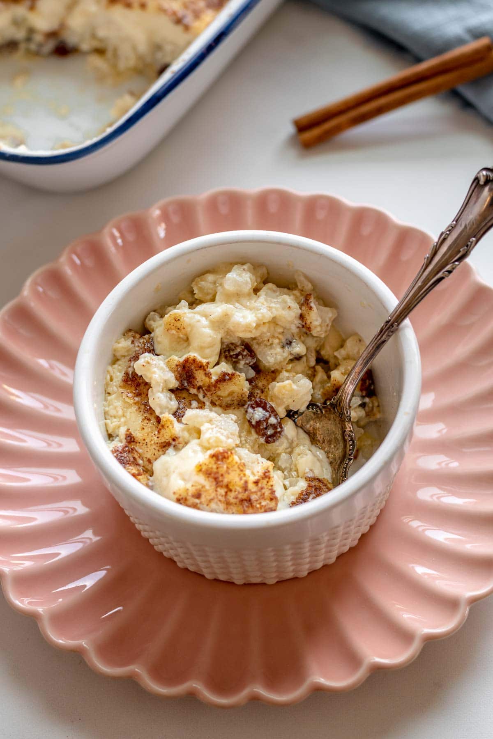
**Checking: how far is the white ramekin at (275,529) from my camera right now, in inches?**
11.0

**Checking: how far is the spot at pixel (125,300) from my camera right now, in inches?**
12.5

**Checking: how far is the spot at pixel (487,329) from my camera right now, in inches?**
13.5

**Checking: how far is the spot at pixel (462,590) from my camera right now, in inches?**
12.0

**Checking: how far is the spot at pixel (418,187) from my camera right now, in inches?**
16.2

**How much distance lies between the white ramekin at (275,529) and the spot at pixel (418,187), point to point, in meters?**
0.179

